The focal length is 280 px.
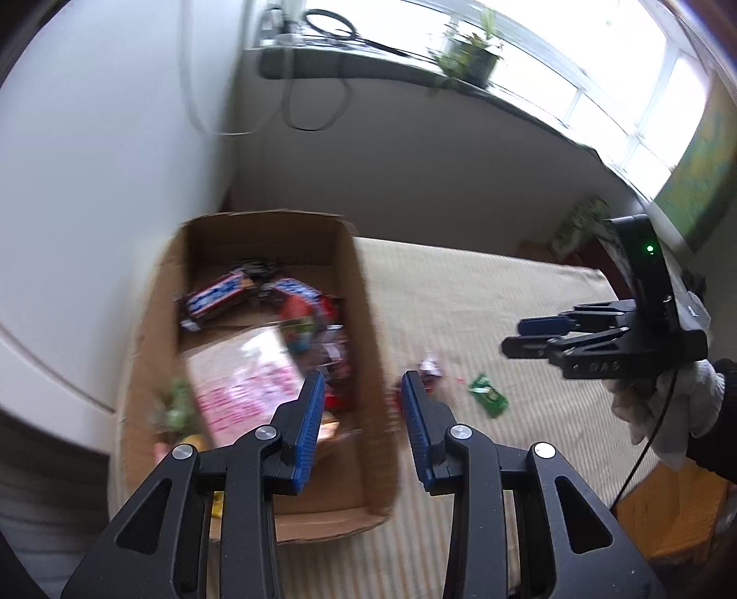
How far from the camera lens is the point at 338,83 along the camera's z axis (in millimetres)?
476

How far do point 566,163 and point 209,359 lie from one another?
1.018 m

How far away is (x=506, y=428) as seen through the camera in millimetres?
238

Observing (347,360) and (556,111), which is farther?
(556,111)

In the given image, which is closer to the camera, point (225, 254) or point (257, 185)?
point (225, 254)

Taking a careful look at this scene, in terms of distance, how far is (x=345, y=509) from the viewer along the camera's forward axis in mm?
173

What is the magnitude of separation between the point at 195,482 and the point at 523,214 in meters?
1.041

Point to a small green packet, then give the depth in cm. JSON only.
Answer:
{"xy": [488, 393], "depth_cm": 25.7}

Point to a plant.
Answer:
(469, 55)

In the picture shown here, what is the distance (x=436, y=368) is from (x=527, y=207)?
2.692 feet

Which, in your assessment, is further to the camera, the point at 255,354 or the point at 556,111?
the point at 556,111

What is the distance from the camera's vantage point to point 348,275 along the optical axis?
0.269 metres

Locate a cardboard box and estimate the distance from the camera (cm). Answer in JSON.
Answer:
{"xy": [368, 332], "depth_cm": 21.4}

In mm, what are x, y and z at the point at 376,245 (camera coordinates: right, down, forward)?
(18, -75, 348)

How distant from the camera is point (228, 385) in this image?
17.3 centimetres

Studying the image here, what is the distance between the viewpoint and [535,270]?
40.3cm

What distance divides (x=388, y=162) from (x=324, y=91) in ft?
0.810

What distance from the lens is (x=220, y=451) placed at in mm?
71

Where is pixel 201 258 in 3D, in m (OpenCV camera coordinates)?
(-0.175, -0.050, 0.269)

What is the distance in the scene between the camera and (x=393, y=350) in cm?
26.7

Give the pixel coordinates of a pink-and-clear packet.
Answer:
(248, 382)
